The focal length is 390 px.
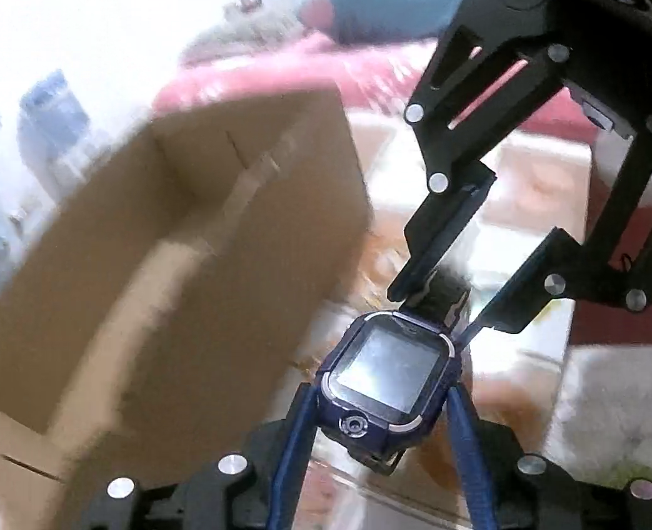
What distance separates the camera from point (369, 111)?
0.434 metres

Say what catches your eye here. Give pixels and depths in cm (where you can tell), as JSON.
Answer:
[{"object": "cardboard box", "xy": [180, 276]}, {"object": "smartwatch", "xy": [384, 373], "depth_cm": 11.9}]

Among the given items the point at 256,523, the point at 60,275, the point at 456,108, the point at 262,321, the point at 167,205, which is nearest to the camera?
the point at 256,523

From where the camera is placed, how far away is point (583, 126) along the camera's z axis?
0.982 ft

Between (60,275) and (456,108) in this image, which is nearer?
(456,108)

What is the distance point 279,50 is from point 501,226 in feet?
1.752

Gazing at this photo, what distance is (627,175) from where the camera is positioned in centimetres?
7.5

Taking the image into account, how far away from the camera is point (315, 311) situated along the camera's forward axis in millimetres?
249

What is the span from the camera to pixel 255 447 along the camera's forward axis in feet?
0.289

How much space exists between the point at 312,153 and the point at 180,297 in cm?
11.3

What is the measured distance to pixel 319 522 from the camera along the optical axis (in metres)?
0.170

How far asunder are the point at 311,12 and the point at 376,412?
583 mm

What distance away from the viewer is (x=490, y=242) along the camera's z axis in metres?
0.254

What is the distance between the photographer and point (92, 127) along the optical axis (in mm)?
1407

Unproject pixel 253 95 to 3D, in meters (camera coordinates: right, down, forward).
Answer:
(-0.053, -0.118, 0.248)

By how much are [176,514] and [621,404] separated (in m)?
0.215

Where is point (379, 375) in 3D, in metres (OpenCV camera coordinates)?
(0.017, 0.035, 0.118)

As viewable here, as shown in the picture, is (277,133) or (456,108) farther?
(277,133)
